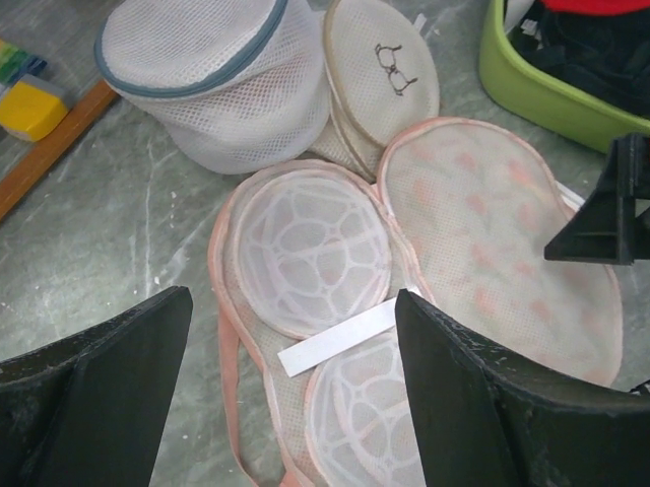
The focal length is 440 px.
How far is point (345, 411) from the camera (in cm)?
36.3
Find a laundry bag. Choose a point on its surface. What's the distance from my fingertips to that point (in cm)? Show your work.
Where the fingertips would meet: pixel (292, 297), depth ≈ 14.9 cm
Laundry bag: pixel (211, 61), depth ≈ 30.7 cm
Forward = object depth - fingertip depth = 30.7 - 14.9 = 15.8 cm
Right of the fingertips ≈ -6.3 cm
Down from the fingertips ≈ -14.8 cm
Distance = √(forward² + right² + down²) = √(15.8² + (-6.3)² + (-14.8)²) = 22.5 cm
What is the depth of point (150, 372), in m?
0.113
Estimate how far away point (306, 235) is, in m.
0.412
